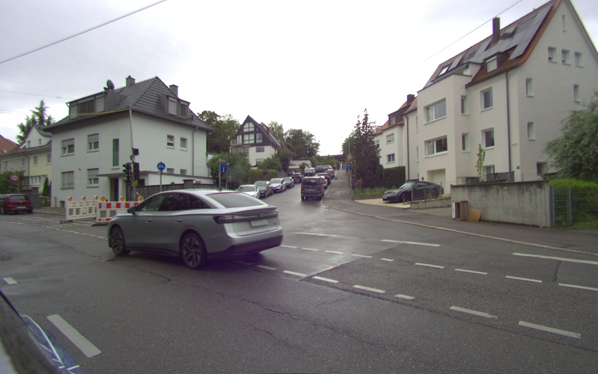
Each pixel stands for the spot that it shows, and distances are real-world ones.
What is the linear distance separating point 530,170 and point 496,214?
1280cm

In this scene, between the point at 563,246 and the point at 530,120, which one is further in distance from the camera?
the point at 530,120

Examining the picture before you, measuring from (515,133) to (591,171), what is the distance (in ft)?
35.5

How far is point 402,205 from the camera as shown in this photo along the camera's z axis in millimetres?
19756

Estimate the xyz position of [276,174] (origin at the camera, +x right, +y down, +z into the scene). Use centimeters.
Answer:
(-259, -170, 4591)

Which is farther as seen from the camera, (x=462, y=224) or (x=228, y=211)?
(x=462, y=224)

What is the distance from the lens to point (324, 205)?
23293 millimetres

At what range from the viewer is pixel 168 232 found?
6.30m

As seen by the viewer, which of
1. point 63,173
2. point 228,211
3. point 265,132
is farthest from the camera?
point 265,132

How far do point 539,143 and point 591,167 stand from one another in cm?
1188

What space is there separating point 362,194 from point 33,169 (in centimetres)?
4629

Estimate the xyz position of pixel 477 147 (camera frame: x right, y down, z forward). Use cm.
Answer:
(1445, -296, 2449)

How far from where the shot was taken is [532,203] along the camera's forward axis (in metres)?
10.6

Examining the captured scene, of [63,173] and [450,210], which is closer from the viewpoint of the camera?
[450,210]

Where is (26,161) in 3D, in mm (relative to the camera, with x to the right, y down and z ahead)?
(-38755, -3461, 45018)

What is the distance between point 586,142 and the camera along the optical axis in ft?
38.2

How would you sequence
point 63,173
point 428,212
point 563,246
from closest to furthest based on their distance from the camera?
point 563,246, point 428,212, point 63,173

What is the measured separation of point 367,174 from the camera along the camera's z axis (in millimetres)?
30835

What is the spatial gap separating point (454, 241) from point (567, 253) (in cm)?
223

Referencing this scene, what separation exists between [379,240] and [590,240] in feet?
16.5

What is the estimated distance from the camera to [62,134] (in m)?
29.4

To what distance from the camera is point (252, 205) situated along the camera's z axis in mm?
5278

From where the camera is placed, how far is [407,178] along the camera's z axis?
3315cm
